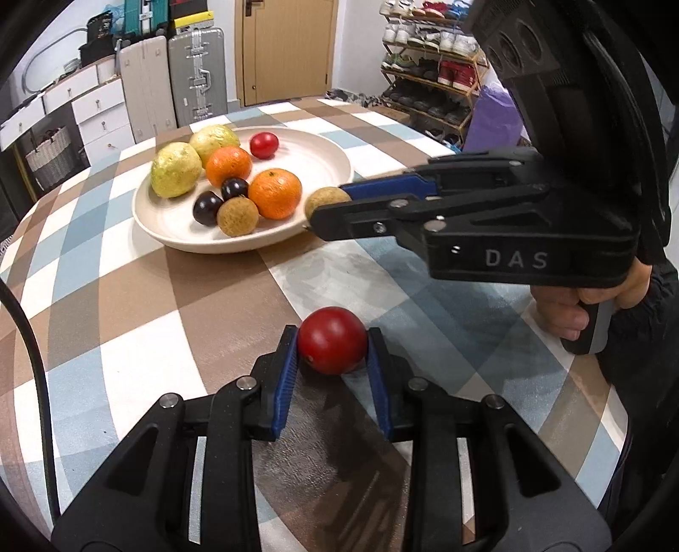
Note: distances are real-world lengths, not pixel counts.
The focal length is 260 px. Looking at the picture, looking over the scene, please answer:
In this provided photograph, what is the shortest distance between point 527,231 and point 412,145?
0.320m

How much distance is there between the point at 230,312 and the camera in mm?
143

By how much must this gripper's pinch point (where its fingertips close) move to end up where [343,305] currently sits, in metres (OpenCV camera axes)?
(0.007, -0.012, 0.023)

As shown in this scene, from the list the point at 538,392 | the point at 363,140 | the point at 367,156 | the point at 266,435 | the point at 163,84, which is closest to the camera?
the point at 266,435

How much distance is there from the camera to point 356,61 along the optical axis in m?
1.778

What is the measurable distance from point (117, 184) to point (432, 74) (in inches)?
63.20

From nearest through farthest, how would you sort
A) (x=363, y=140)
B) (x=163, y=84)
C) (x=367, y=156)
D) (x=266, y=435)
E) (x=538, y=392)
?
(x=266, y=435) < (x=538, y=392) < (x=367, y=156) < (x=363, y=140) < (x=163, y=84)

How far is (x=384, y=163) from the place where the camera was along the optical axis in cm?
28.0

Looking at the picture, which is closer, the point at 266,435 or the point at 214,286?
the point at 266,435

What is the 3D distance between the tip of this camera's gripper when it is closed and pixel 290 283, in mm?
46

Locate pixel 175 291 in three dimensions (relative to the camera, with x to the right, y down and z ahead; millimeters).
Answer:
(-103, 17, 148)

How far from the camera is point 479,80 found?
987 millimetres

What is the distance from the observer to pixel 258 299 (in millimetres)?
151

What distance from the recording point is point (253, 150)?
246mm

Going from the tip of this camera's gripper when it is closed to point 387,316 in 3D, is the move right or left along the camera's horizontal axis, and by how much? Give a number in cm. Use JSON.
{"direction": "right", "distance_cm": 3.3}

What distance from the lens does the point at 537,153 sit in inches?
4.15

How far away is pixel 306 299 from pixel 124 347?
4.81 inches

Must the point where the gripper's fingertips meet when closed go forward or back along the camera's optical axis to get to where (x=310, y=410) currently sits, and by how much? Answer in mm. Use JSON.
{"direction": "back", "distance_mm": 19}

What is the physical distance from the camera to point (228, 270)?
16.3 cm

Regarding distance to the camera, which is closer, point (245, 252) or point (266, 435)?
point (266, 435)

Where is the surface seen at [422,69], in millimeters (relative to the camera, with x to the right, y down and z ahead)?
(541, -1179, 1177)

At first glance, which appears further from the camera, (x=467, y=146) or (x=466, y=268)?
(x=467, y=146)

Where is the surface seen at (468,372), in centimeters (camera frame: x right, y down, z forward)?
(7.9, 6.2, 12.8)

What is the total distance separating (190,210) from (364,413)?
20.0 centimetres

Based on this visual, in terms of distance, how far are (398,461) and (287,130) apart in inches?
12.16

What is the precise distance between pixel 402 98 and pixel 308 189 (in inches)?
62.23

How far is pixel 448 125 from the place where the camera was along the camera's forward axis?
125.5 cm
